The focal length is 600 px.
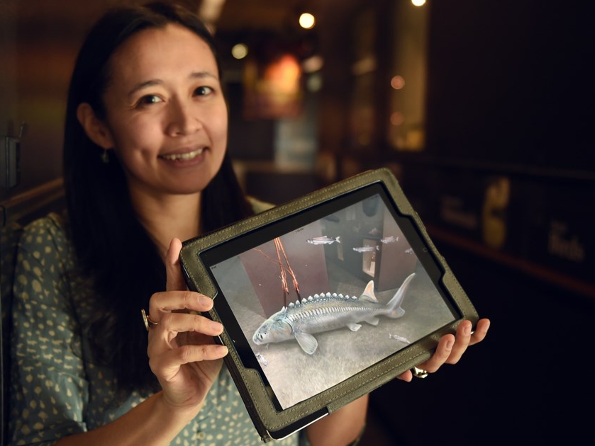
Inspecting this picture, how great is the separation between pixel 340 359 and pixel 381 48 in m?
3.32

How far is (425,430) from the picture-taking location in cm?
271

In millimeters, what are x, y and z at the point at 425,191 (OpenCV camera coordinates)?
(619, -152, 2894)

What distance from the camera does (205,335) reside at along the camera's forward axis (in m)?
0.80

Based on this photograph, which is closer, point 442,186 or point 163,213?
point 163,213

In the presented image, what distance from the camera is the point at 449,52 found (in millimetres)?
2649

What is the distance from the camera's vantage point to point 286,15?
9.19 meters

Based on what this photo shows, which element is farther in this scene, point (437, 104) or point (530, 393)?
point (437, 104)

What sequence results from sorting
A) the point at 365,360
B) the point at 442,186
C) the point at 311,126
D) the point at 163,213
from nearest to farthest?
the point at 365,360, the point at 163,213, the point at 442,186, the point at 311,126

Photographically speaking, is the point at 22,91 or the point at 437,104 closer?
the point at 22,91

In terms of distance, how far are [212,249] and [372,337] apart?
0.81 ft

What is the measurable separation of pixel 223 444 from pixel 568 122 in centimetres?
129

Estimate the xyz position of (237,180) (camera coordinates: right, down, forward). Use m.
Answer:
(-0.13, -0.09, 1.33)

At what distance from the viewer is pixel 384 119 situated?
148 inches

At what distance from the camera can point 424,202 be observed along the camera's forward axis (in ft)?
9.60

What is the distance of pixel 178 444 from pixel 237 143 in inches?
474

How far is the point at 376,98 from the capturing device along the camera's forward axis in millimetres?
3924

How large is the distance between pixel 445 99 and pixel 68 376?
2.14 m

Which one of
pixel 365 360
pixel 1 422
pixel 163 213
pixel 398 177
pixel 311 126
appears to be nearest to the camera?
pixel 365 360

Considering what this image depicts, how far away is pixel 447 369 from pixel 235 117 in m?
10.9

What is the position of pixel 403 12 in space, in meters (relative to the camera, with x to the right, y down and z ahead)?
(0.60, -1.20, 3.40)

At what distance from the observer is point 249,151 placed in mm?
13039

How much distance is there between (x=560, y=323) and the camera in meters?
1.71
